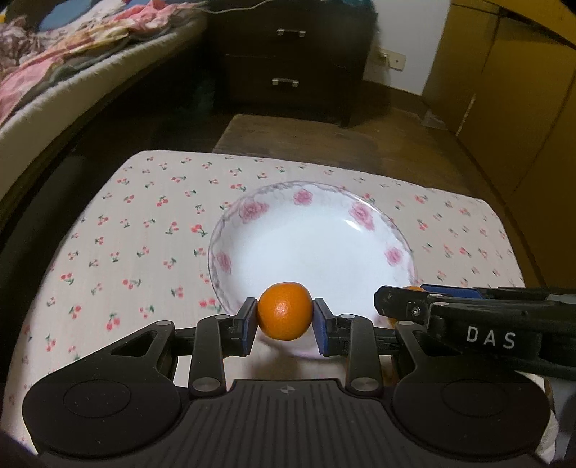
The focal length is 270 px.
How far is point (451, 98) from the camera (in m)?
0.923
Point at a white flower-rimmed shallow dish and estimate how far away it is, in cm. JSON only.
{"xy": [313, 234], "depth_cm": 27.9}
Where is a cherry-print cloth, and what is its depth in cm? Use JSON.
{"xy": [130, 265], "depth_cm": 23.6}
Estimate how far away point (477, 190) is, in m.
0.818
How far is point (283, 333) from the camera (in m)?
0.138
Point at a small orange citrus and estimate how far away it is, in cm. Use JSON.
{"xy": [284, 306], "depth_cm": 14.0}
